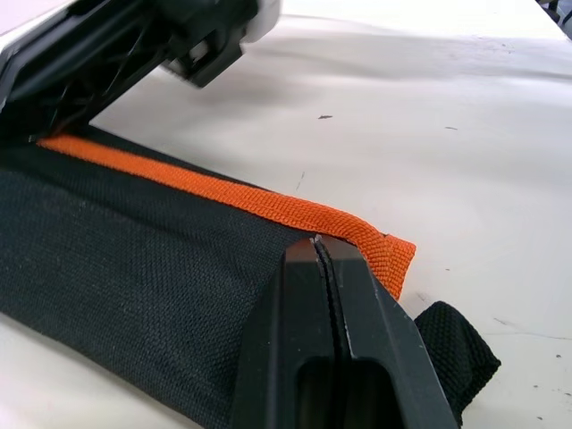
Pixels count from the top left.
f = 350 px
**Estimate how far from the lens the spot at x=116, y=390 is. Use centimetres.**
8.4 centimetres.

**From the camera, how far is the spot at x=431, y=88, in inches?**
7.7 inches.

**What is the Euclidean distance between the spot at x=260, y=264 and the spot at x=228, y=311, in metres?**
0.017 metres.

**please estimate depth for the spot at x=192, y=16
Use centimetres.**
11.6 centimetres.

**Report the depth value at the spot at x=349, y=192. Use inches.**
5.3 inches.

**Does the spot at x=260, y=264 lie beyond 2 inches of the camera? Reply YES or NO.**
YES.

